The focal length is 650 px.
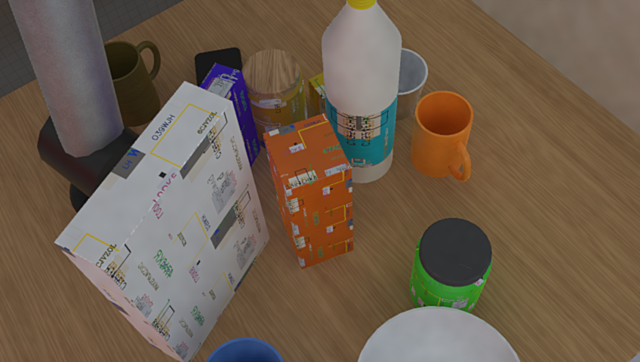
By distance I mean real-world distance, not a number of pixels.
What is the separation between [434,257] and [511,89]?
37.6 cm

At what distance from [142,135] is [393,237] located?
0.383 metres

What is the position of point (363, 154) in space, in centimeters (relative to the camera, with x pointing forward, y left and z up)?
(82.9, -5.5, 3.4)

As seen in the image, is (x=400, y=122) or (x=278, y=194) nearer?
(x=278, y=194)

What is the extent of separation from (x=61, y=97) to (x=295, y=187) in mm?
268

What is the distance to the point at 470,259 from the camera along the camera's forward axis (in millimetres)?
693

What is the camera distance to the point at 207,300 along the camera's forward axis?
74.5 cm

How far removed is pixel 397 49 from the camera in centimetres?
70.0

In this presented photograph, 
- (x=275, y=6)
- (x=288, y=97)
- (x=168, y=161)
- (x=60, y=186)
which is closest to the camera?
(x=168, y=161)

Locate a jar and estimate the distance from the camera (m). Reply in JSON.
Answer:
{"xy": [450, 265], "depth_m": 0.691}

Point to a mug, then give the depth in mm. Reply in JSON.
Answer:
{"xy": [441, 148], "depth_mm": 828}

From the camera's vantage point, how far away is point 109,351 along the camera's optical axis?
791 mm

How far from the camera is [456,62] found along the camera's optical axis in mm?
990

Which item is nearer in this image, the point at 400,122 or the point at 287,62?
the point at 287,62

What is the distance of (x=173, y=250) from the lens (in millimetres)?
616

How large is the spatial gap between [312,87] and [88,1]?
363 millimetres

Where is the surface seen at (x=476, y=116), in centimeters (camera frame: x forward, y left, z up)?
(93.8, -22.6, 9.3)

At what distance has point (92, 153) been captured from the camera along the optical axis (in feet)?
2.487

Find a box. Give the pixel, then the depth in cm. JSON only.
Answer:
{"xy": [312, 188], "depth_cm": 67.2}

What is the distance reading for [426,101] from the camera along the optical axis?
84.8 cm
